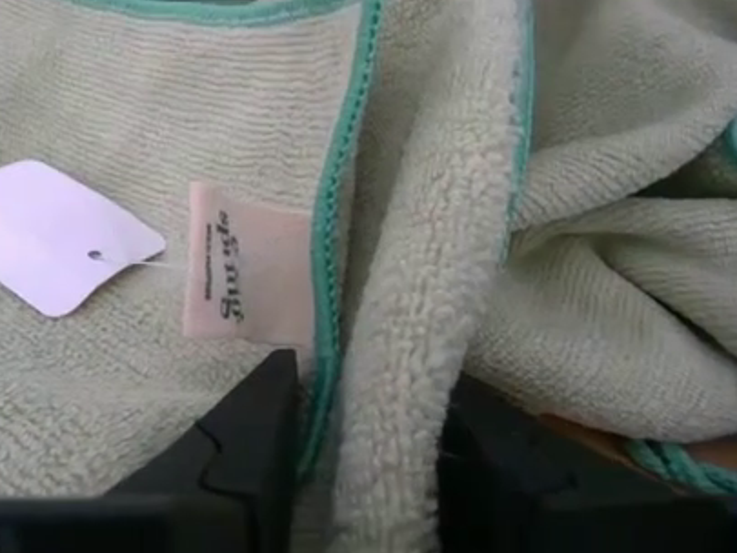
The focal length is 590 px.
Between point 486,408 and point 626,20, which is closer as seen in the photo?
point 486,408

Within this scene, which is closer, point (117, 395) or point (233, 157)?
point (117, 395)

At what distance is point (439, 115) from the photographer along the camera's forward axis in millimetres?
107

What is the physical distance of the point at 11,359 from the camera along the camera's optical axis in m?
0.109

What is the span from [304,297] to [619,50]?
0.347ft

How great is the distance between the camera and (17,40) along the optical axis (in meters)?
0.151

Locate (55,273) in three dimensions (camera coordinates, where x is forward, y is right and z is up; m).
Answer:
(0.122, -0.069, 0.001)

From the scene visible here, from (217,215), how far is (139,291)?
0.024 metres

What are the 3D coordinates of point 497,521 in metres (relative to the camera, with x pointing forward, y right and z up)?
(0.069, 0.014, -0.028)

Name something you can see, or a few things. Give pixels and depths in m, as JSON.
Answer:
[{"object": "sewn label", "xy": [244, 284], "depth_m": 0.121}, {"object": "white paper tag", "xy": [39, 233], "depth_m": 0.126}]

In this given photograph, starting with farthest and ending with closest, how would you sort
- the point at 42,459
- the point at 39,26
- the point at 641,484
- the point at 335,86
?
the point at 39,26 > the point at 335,86 > the point at 42,459 > the point at 641,484

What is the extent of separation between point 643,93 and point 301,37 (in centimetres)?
8.4

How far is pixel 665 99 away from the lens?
149 mm

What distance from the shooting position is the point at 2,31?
0.151m

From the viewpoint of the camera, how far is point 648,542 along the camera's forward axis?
45mm

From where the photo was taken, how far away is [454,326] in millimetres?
89

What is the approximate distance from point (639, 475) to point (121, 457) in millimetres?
81

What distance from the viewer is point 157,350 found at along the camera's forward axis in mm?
115
